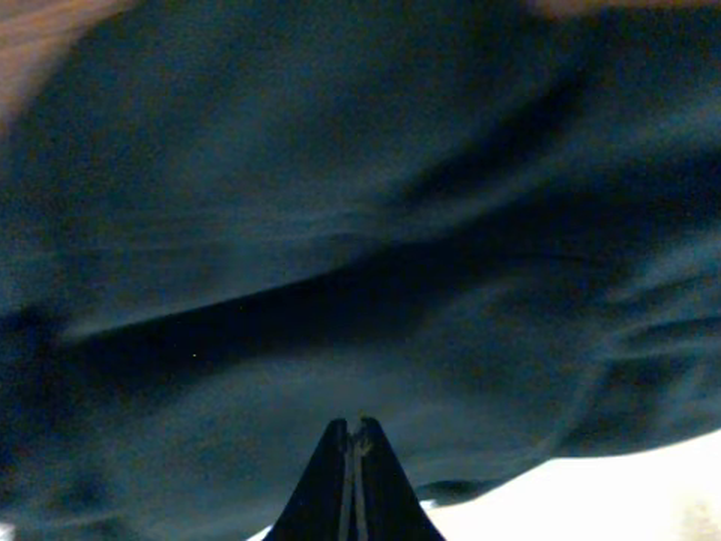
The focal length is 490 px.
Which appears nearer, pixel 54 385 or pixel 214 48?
pixel 214 48

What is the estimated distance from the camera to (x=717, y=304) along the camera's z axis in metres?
0.174

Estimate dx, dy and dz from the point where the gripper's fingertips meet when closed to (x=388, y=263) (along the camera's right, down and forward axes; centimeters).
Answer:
(1.0, -3.6, 5.9)

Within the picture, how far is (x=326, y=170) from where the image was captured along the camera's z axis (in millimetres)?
134

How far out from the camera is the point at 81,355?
0.495 feet

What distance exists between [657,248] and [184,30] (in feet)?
0.504

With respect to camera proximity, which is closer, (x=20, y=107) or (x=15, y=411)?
(x=20, y=107)

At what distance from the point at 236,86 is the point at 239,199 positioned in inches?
1.17

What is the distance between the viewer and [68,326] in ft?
0.484

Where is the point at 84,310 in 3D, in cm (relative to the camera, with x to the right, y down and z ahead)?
(-8.3, 1.2, 14.5)

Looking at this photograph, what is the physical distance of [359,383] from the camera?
161 millimetres

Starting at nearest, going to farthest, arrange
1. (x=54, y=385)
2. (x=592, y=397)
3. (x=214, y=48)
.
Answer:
1. (x=214, y=48)
2. (x=54, y=385)
3. (x=592, y=397)

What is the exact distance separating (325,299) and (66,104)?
0.291ft

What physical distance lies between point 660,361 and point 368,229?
0.411ft

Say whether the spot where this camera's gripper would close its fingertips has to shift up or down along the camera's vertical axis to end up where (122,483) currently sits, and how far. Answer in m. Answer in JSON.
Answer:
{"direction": "down", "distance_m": 0.036}

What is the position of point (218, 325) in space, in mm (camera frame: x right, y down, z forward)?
(-45, 17, 153)

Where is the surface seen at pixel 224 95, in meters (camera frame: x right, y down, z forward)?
(-0.034, -0.044, 0.123)

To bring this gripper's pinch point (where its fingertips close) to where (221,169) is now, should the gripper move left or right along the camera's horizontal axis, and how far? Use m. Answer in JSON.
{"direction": "left", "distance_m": 0.036}

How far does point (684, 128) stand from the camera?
0.143 meters

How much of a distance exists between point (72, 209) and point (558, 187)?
142 millimetres

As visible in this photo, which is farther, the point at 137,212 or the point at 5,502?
the point at 5,502

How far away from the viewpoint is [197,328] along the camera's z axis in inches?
6.05

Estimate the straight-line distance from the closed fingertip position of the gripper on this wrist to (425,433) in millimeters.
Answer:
87

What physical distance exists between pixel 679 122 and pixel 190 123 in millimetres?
139

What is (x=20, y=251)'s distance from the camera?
13.9 centimetres

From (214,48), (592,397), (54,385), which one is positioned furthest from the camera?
(592,397)

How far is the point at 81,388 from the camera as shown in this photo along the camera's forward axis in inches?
5.98
